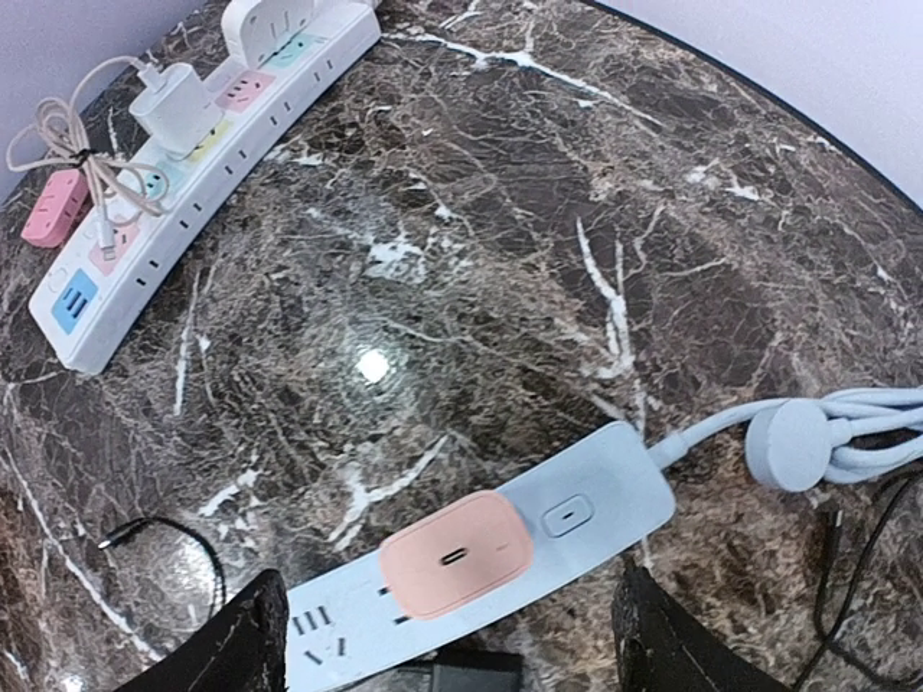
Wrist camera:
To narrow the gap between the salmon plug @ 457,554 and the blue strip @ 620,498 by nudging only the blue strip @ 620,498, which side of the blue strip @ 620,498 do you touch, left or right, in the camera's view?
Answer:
right
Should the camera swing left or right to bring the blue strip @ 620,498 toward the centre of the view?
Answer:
right
